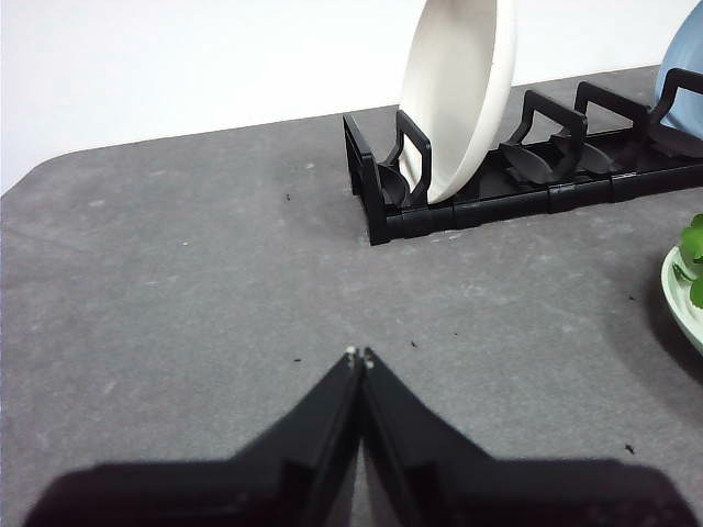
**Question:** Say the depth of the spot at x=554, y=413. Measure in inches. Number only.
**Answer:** 10.1

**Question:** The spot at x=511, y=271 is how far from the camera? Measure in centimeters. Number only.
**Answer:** 36.4

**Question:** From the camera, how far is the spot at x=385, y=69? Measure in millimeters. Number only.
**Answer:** 725

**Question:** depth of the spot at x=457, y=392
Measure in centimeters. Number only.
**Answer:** 27.5

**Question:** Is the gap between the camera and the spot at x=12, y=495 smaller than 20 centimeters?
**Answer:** No.

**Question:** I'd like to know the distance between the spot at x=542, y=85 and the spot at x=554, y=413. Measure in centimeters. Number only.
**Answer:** 64.8

